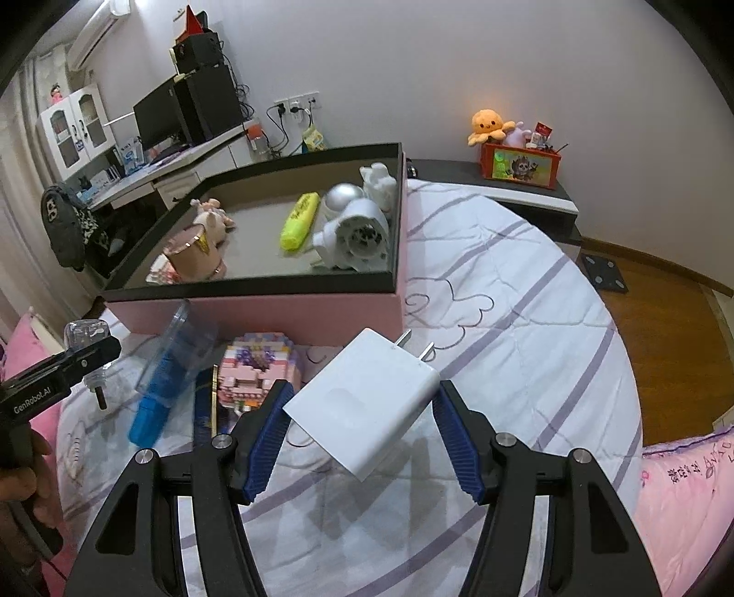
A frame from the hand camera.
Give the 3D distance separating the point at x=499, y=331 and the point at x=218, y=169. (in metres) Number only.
1.288
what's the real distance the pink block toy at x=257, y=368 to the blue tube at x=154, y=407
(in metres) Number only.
0.093
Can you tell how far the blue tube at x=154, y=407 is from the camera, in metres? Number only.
0.153
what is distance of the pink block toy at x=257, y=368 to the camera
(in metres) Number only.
0.155
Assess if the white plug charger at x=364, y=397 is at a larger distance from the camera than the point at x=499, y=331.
No.
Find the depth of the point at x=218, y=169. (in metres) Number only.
1.014
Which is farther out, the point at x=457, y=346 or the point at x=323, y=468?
point at x=457, y=346
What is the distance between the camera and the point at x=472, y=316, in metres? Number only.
0.179
